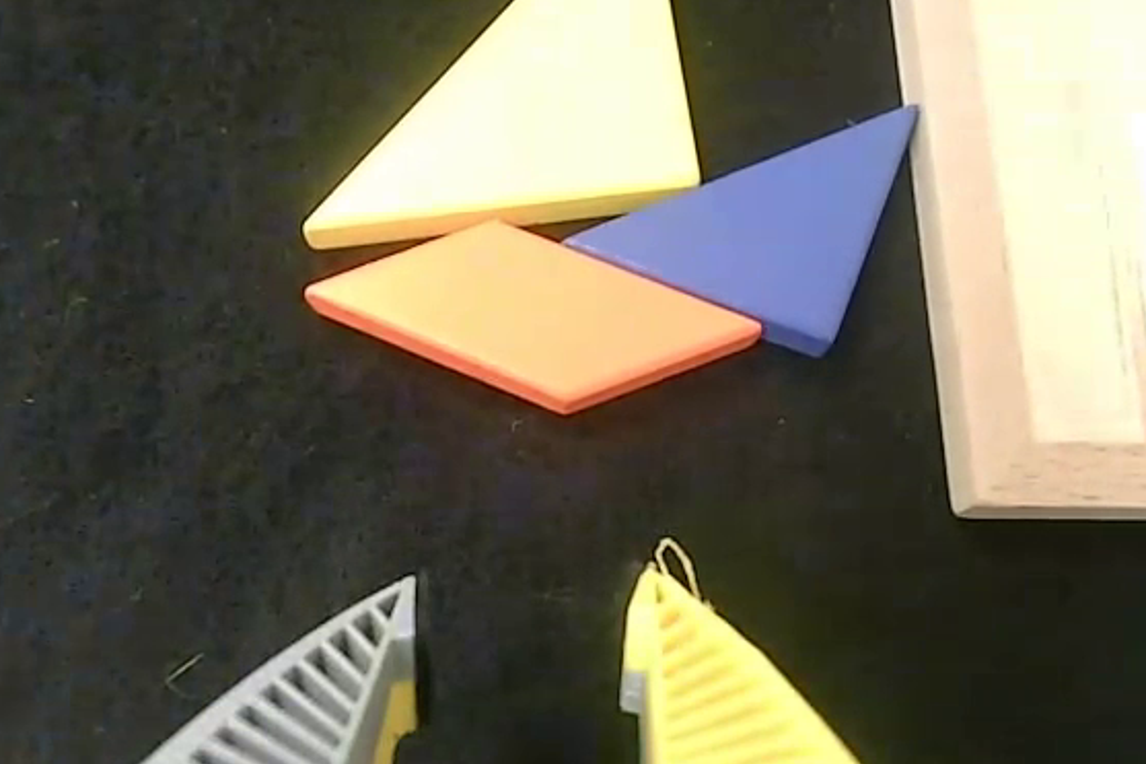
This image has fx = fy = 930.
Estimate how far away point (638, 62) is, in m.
0.166
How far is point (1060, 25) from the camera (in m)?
0.165
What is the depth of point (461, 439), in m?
0.156
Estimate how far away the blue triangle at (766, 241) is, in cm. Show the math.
True size ≈ 3.5 cm
Edges: (738, 169), (811, 355)
Size in pixels = √((811 − 738)² + (355 − 169)²) = 200 px
Depth = focal length × true size ÷ size in pixels = 930 × 3.5 ÷ 200 = 16.3 cm
